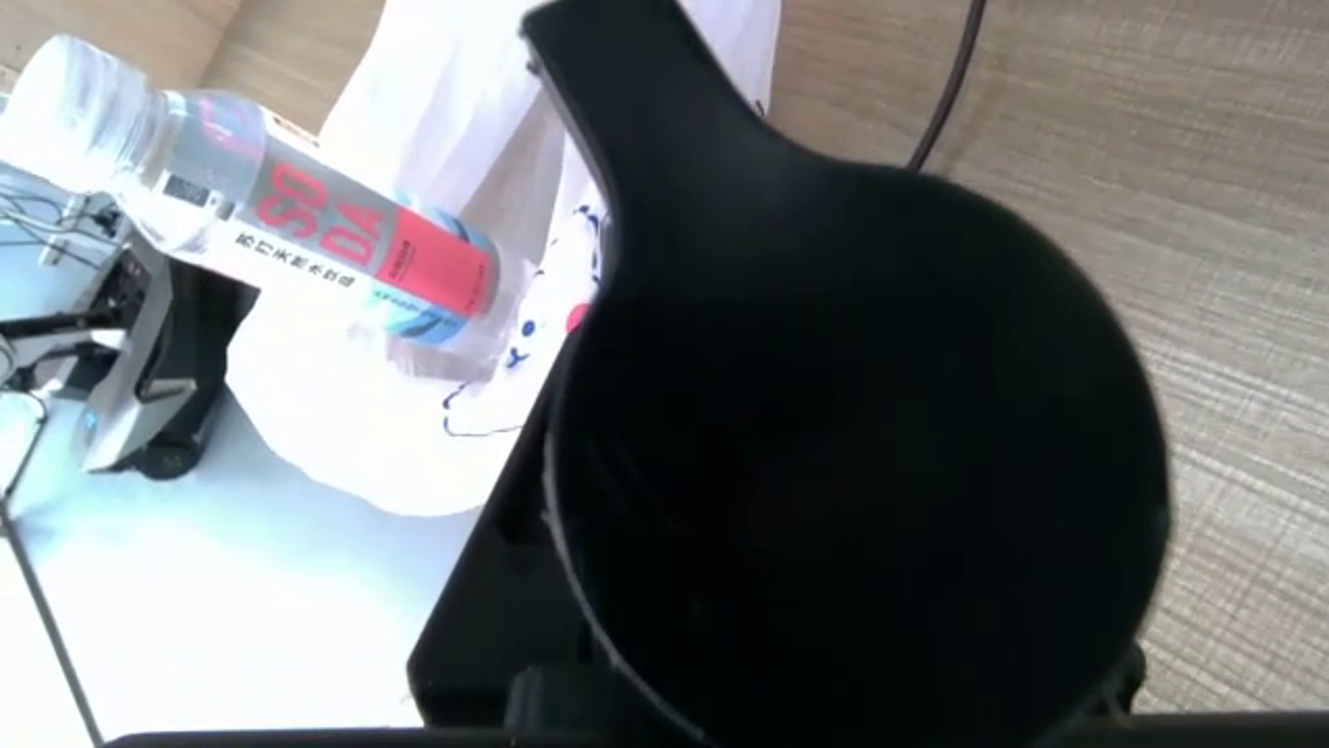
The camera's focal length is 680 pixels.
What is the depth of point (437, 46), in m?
0.347
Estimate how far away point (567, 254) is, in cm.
23.8
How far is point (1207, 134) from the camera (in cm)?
22.3
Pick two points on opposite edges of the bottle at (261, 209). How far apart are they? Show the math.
Actual span ≈ 5.6 cm
Edge pixels: (230, 277), (300, 129)
Span in the image = √((300 - 230)² + (277 - 129)²) = 164 px
